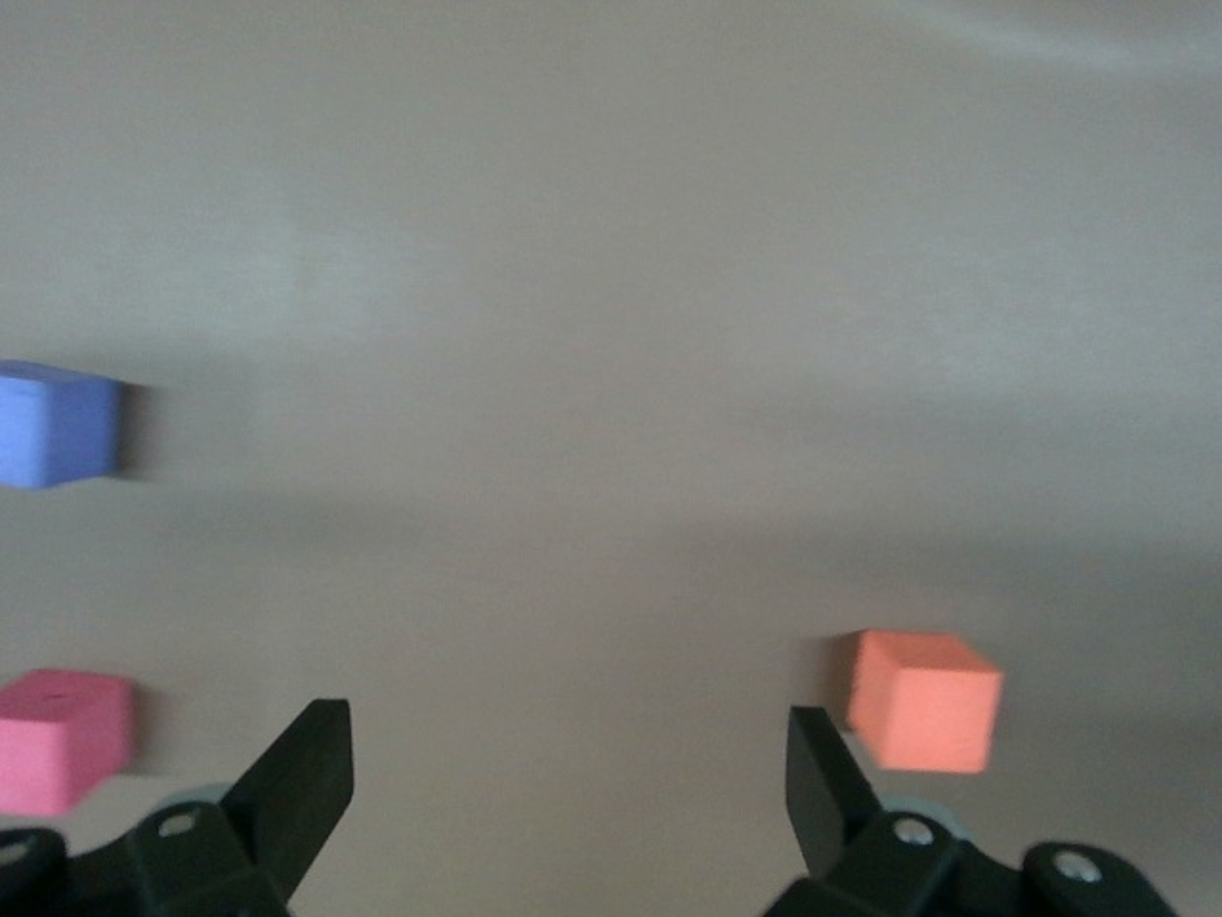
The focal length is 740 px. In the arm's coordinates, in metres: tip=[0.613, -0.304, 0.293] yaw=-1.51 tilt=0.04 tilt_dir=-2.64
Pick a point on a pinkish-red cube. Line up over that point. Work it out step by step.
Pinkish-red cube: pixel (65, 721)
Where the gripper would land: (592, 506)
Gap right in the image ≈ -0.306 m
Gap up in the image ≈ -0.111 m
Image right, in the arm's axes = (cos(yaw), sin(yaw)) = (cos(-1.51), sin(-1.51)) = (0.061, -0.998)
Image up, in the arm's axes = (-sin(yaw), cos(yaw)) = (0.998, 0.061)
Move = gap right × image right + gap up × image up = -0.306 × (0.061, -0.998) + (-0.111) × (0.998, 0.061) = (-0.129, 0.299) m
Goal = tip + move = (0.613, -0.304) + (-0.129, 0.299) = (0.484, -0.005) m
Distance to move = √((-0.129)² + 0.299²) = 0.326 m
Already lined up (within 0.02 m)? 0.326 ≥ 0.02, so no
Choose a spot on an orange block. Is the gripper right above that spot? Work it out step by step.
Orange block: pixel (927, 692)
Where the gripper would land: (592, 506)
Gap right in the image ≈ 0.191 m
Gap up in the image ≈ -0.105 m
Image right, in the arm's axes = (cos(yaw), sin(yaw)) = (cos(-1.51), sin(-1.51)) = (0.061, -0.998)
Image up, in the arm's axes = (-sin(yaw), cos(yaw)) = (0.998, 0.061)
Move = gap right × image right + gap up × image up = 0.191 × (0.061, -0.998) + (-0.105) × (0.998, 0.061) = (-0.093, -0.197) m
Goal = tip + move = (0.613, -0.304) + (-0.093, -0.197) = (0.520, -0.501) m
Distance to move = √((-0.093)² + (-0.197)²) = 0.218 m
Lined up (within 0.02 m)? 0.218 ≥ 0.02, so no
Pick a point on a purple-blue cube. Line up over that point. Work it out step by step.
Purple-blue cube: pixel (58, 411)
Where the gripper would land: (592, 506)
Gap right in the image ≈ -0.289 m
Gap up in the image ≈ 0.068 m
Image right, in the arm's axes = (cos(yaw), sin(yaw)) = (cos(-1.51), sin(-1.51)) = (0.061, -0.998)
Image up, in the arm's axes = (-sin(yaw), cos(yaw)) = (0.998, 0.061)
Move = gap right × image right + gap up × image up = -0.289 × (0.061, -0.998) + 0.068 × (0.998, 0.061) = (0.050, 0.293) m
Goal = tip + move = (0.613, -0.304) + (0.050, 0.293) = (0.663, -0.011) m
Distance to move = √(0.050² + 0.293²) = 0.297 m
Already lined up (within 0.02 m)? 0.297 ≥ 0.02, so no
